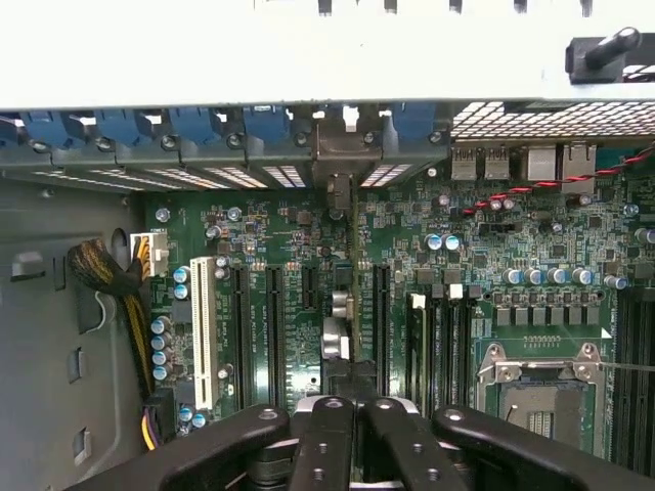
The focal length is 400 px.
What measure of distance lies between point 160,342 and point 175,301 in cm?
2.5

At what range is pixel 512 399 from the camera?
9.35 inches

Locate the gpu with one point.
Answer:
(353, 256)

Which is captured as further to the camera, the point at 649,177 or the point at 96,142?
the point at 649,177

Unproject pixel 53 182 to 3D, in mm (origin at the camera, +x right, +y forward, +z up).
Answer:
(-107, 157, 27)

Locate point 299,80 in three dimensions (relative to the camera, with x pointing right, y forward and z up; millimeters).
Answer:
(-5, 81, 34)

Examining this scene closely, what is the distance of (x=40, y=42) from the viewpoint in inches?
3.15

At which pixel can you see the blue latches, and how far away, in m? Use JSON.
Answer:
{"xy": [194, 128], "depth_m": 0.112}

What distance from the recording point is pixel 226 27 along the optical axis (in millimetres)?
80

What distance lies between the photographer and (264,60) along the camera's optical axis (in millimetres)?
80

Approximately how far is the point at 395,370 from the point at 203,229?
0.14m

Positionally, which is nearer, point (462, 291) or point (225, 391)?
point (462, 291)

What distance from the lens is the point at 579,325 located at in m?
0.24

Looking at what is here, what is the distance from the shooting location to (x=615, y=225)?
23.3 cm

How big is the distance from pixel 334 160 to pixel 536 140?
4.90 inches

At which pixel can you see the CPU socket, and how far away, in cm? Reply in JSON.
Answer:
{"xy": [537, 394], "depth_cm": 23.7}

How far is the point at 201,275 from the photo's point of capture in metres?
0.22

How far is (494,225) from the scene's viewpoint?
22.2 cm

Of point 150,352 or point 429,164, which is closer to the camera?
point 429,164
